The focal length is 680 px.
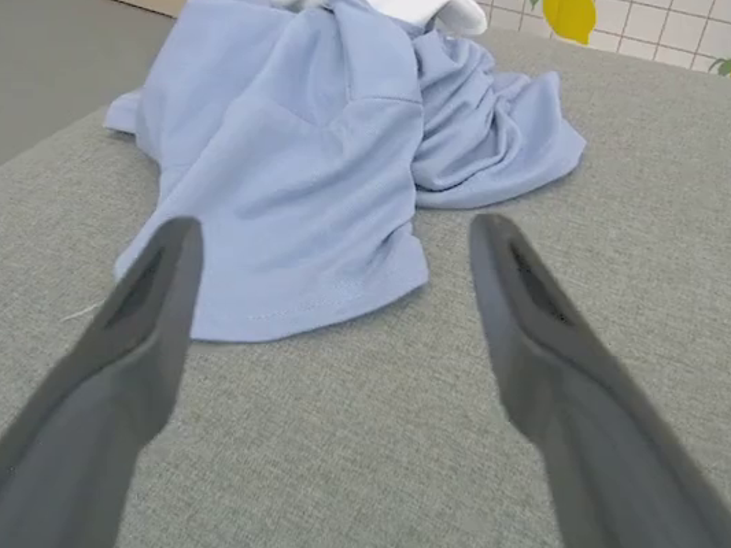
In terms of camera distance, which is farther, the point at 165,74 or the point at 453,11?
the point at 453,11

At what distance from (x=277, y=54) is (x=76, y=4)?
135.6 centimetres

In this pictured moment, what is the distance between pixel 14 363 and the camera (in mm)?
264

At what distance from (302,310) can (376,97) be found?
10.0 centimetres

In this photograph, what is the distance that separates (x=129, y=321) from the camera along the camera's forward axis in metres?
0.086

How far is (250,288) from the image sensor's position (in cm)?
27.7

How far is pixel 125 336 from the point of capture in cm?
8.4

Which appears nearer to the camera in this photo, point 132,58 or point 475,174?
point 475,174

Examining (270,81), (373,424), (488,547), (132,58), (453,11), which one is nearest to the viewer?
(488,547)

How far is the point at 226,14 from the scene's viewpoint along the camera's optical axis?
12.43 inches

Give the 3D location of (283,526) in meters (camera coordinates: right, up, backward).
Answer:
(-0.026, -0.079, -0.219)

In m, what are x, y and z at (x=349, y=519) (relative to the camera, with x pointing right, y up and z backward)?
(-0.006, -0.077, -0.221)

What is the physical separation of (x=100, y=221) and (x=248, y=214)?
8.5cm

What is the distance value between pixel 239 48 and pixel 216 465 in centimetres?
19.4

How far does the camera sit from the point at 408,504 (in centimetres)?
22.5

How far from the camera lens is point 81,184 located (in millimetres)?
349

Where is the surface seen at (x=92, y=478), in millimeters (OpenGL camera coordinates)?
(-29, -21, -71)

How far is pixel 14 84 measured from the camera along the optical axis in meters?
1.150

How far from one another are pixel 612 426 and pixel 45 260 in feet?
0.949

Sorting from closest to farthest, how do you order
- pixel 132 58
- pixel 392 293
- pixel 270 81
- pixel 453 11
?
pixel 392 293
pixel 270 81
pixel 453 11
pixel 132 58

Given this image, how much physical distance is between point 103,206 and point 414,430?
0.197 metres

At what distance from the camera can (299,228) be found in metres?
0.290
